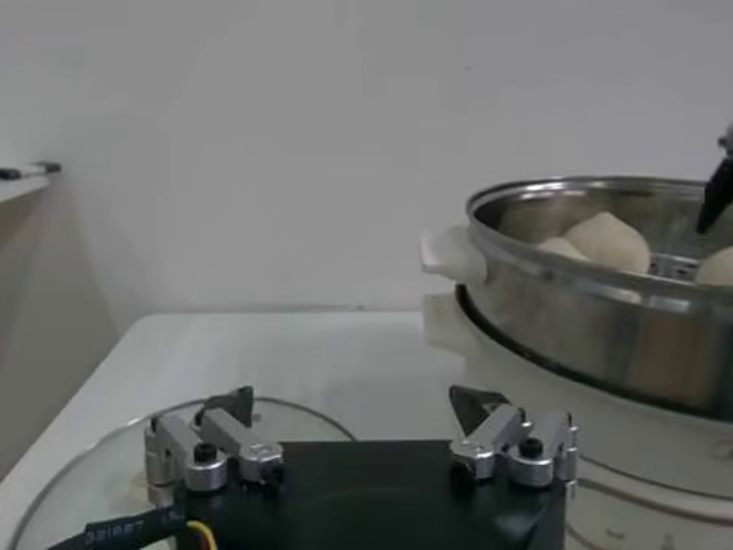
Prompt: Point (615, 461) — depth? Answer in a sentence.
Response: From where the picture was taken, point (615, 461) is about 11.7 inches away.

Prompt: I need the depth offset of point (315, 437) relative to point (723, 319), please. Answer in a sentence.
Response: Point (315, 437) sits deeper in the scene than point (723, 319), by 8.0 inches.

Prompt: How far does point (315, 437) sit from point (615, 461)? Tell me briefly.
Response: Straight-line distance, point (615, 461) to point (315, 437): 9.9 inches.

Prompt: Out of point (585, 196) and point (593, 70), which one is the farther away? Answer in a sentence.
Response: Comparing how far point (585, 196) and point (593, 70) are from the camera, the farther is point (593, 70).

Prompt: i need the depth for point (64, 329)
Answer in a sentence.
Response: Along the camera's viewing axis, point (64, 329) is 28.0 inches out.

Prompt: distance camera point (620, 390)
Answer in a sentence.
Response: Point (620, 390) lies at roughly 10.9 inches from the camera.

